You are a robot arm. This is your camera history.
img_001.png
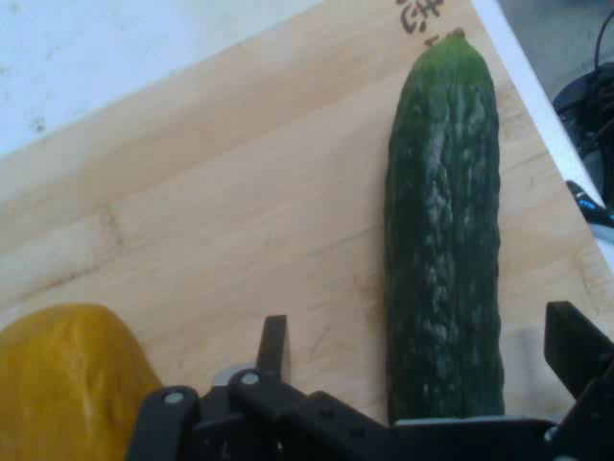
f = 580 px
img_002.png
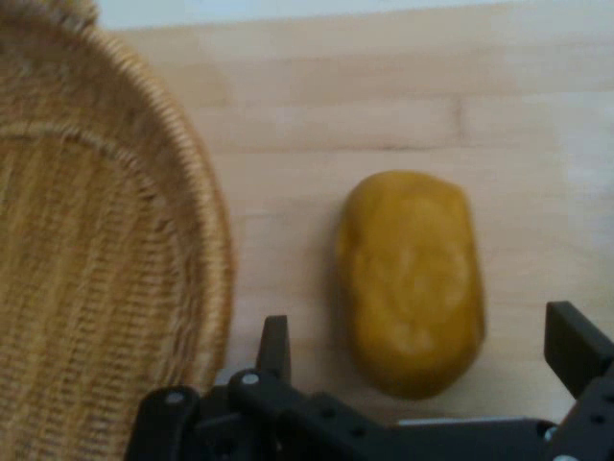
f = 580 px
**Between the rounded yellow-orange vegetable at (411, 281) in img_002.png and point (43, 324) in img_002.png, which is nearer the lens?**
The rounded yellow-orange vegetable at (411, 281) in img_002.png is nearer the lens.

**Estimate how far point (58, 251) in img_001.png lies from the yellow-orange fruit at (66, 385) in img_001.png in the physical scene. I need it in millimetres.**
82mm

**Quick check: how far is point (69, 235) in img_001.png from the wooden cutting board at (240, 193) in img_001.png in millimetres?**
The distance is about 80mm.

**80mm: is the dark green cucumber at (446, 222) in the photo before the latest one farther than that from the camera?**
yes

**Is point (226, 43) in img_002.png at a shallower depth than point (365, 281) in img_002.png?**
no

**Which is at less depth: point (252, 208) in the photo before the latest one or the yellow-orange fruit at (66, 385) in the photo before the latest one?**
The yellow-orange fruit at (66, 385) in the photo before the latest one is in front.

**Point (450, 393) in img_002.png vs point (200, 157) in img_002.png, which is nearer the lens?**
point (200, 157) in img_002.png

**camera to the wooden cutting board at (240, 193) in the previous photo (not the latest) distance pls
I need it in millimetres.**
It's 248mm away.

